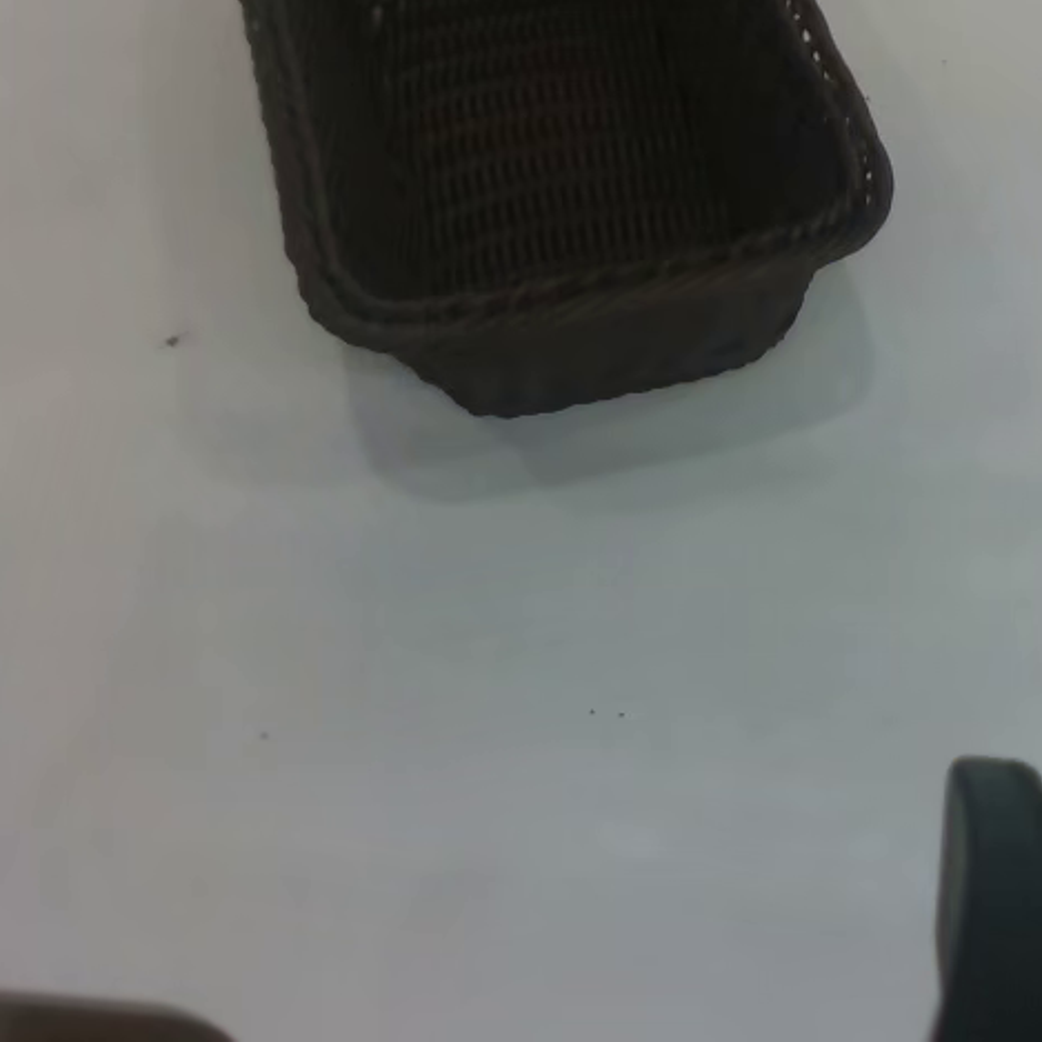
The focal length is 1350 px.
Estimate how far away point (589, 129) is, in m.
0.589
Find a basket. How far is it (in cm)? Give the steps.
Location: (592, 354)
Opposite edges: (278, 196), (892, 196)
Span in the image = 892 - 278 = 614 px
Physical span ≈ 19.9 cm
Depth = focal length · physical span / span in the image = 1350 · 19.9 / 614 = 43.8 cm
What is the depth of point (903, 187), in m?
0.589
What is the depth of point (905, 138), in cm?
60.4
